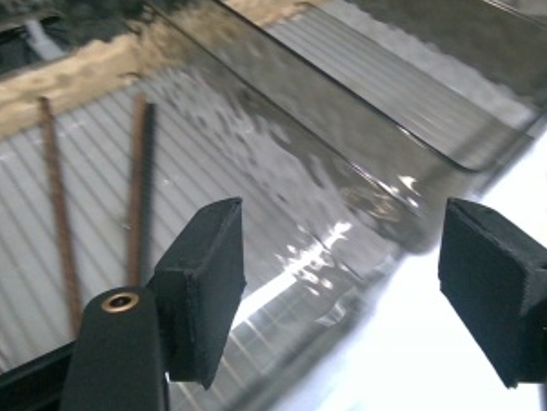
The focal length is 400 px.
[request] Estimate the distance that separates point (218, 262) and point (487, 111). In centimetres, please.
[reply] 29.3 centimetres
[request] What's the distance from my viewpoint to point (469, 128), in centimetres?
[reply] 28.6 centimetres
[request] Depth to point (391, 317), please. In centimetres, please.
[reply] 20.4 centimetres
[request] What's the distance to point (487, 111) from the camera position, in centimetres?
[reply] 29.6 centimetres
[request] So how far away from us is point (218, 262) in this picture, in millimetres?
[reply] 82 millimetres
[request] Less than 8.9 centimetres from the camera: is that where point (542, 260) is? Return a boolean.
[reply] true
